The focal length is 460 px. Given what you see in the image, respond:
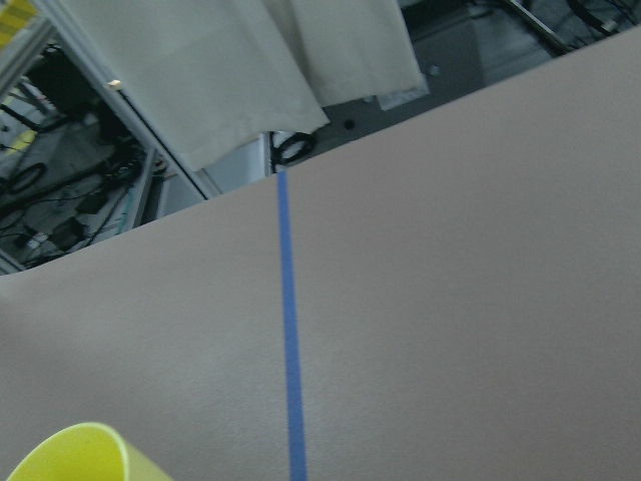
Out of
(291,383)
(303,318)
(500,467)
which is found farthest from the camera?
(303,318)

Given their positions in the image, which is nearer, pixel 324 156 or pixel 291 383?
pixel 291 383

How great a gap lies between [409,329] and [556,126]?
0.212m

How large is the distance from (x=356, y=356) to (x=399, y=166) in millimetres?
190

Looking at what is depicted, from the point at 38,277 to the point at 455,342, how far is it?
0.485m

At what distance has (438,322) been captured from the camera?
29.5 cm

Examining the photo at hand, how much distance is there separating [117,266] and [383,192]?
29.6 cm

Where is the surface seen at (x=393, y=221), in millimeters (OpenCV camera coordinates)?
(58, -17, 375)

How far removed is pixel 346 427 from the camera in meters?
0.272

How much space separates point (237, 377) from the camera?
13.09 inches

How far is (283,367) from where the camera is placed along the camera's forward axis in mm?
323

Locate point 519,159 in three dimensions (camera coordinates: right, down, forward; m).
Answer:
(0.156, -0.065, 0.365)

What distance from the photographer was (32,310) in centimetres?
50.2

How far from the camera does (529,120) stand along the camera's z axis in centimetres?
39.2

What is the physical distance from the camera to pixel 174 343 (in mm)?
384

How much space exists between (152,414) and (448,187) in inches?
11.21

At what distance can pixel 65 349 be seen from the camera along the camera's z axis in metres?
0.437

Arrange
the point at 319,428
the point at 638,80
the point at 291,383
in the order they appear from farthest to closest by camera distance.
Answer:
the point at 638,80
the point at 291,383
the point at 319,428

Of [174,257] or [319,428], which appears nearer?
[319,428]

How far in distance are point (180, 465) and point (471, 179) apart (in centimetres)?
29.5

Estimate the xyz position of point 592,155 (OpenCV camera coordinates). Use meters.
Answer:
(0.198, -0.063, 0.338)

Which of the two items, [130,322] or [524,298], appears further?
[130,322]

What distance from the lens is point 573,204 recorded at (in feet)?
1.034
